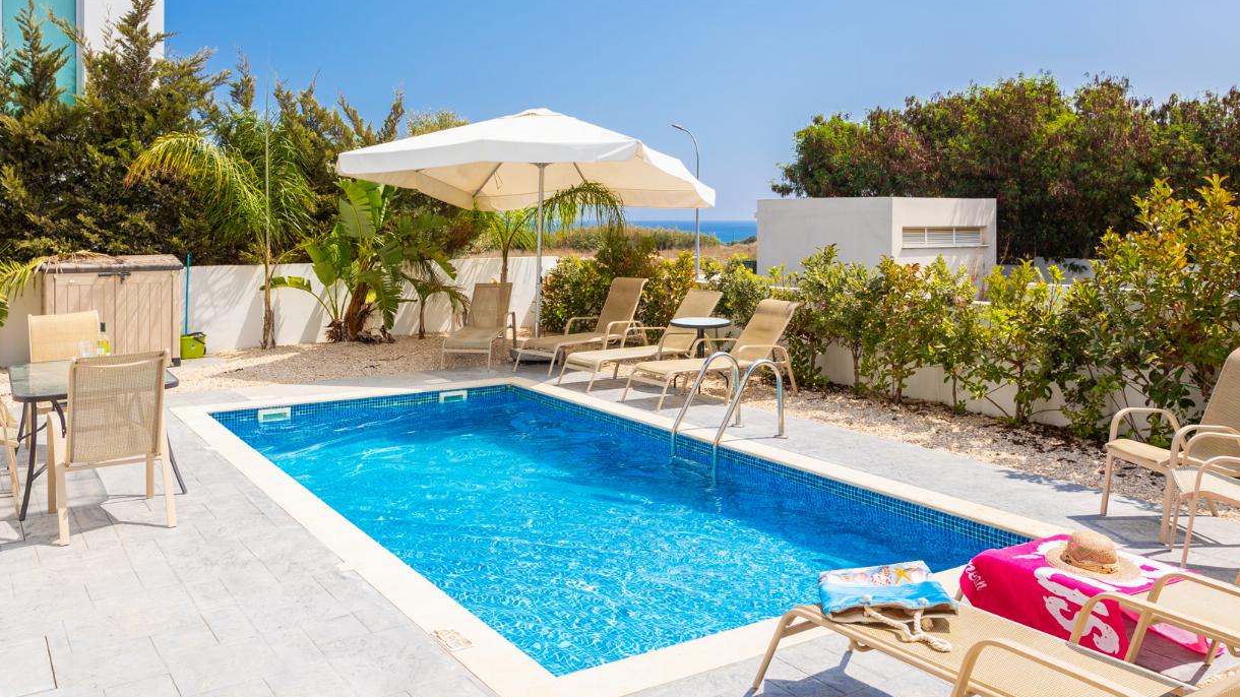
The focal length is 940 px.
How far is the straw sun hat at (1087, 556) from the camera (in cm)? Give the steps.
Edge pixels: (1054, 551), (1134, 579)
Real size ≈ 35.8 cm
Size in pixels = √((1134 − 1054)² + (579 − 551)²) = 85 px
Distance = focal length × real size / size in pixels = 940 × 35.8 / 85 = 395.9 cm
